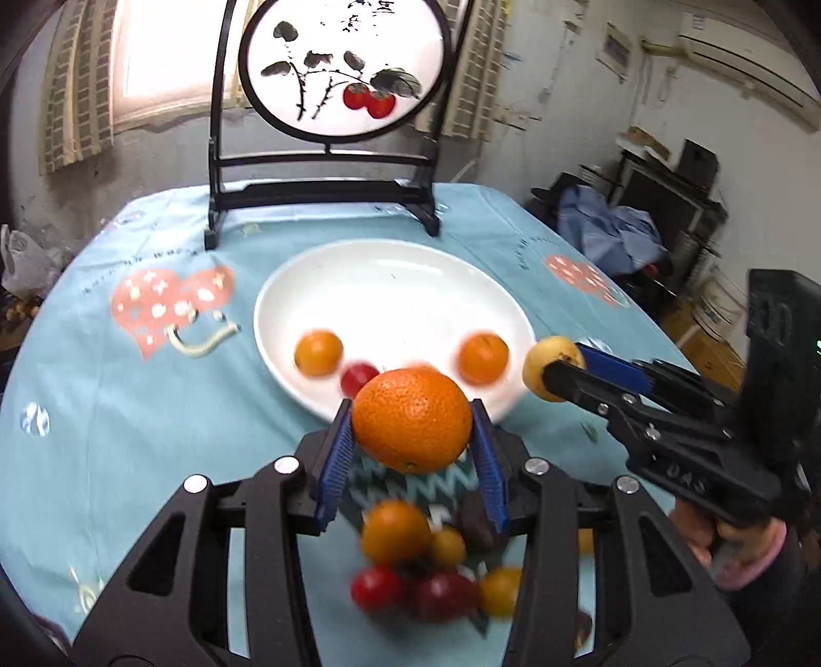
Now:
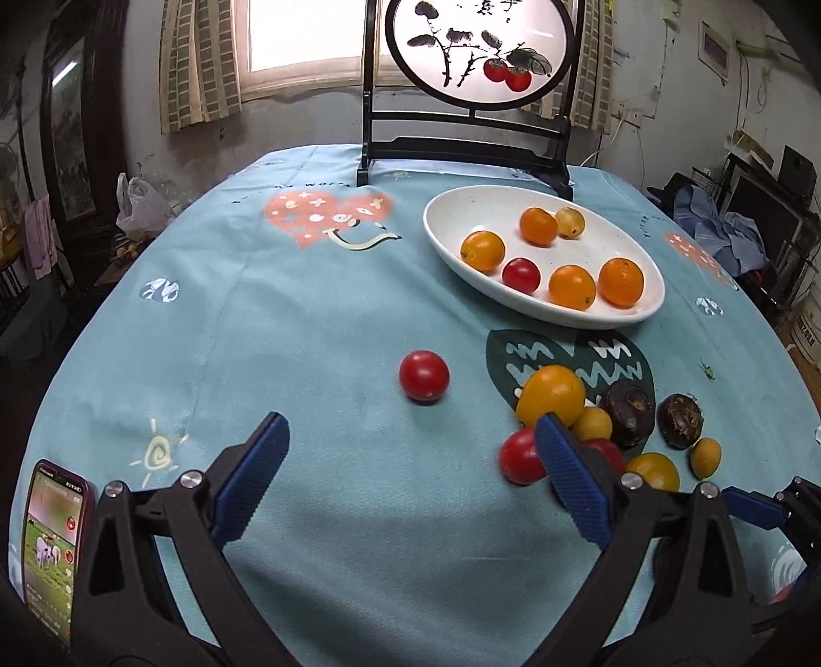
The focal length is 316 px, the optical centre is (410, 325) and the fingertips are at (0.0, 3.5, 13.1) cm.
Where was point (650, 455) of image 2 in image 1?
[507, 571]
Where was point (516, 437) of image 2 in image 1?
[367, 577]
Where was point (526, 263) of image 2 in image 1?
[366, 368]
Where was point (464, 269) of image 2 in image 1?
[293, 389]
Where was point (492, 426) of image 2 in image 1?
[344, 560]
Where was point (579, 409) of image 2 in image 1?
[427, 539]
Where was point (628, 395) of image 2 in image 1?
[482, 515]
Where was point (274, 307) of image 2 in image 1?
[128, 442]
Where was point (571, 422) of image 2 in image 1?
[423, 550]
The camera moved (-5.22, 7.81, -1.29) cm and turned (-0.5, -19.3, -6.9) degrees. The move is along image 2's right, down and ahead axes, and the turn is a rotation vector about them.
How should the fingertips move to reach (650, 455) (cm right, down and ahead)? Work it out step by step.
Same point in image 1: (507, 571)
Lens distortion: too large to triangulate
Depth ≈ 12.3 cm
Right of the camera ≈ 13.0 cm
Down from the camera ≈ 7.1 cm
Offset = (right, down, depth) − fingertips = (13.0, 7.1, 12.3) − (0.0, 3.5, 13.1) = (13.0, 3.6, -0.8) cm
If I closed now, would that point be between the fingertips? no
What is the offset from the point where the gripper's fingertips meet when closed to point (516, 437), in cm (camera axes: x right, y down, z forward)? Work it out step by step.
Same point in image 1: (367, 577)
Lens distortion: too large to triangulate
Depth ≈ 14.2 cm
Right of the camera ≈ 5.2 cm
Down from the camera ≈ 5.5 cm
Offset = (right, down, depth) − fingertips = (5.2, 5.5, 14.2) − (0.0, 3.5, 13.1) = (5.2, 2.0, 1.1) cm
If I closed now, would that point be between the fingertips? no
